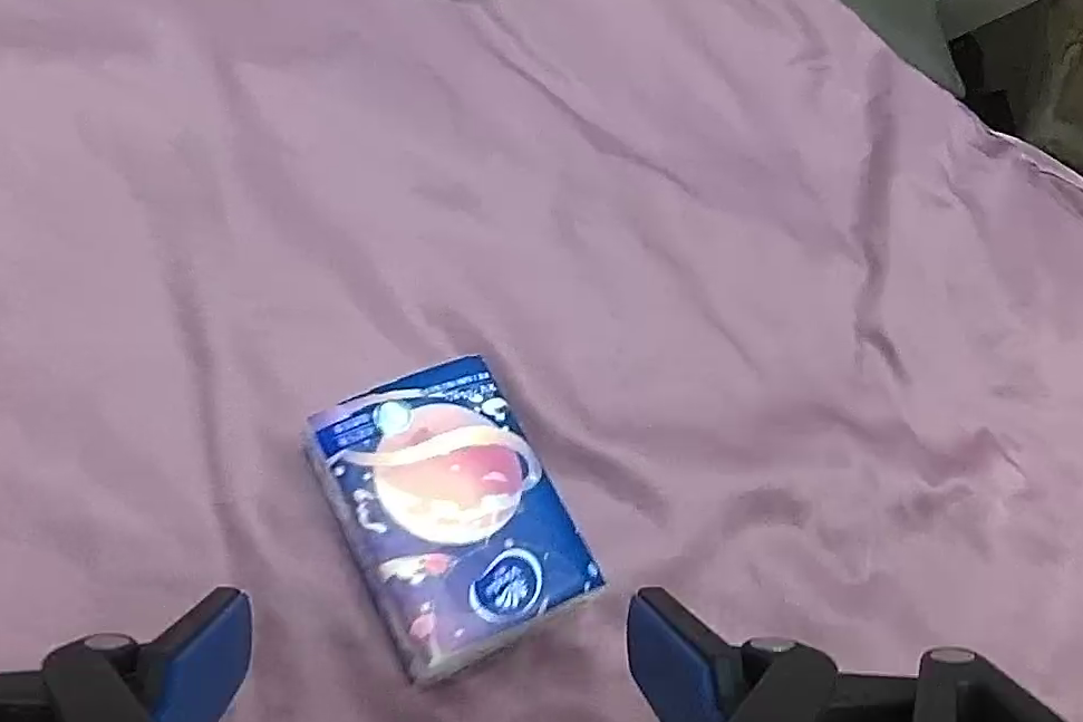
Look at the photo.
the blue tissue pack at x=465, y=545 aperture needed: 5.2 cm
camera-nearest of the blue tissue pack at x=465, y=545 and the pink cloth at x=838, y=368: the blue tissue pack
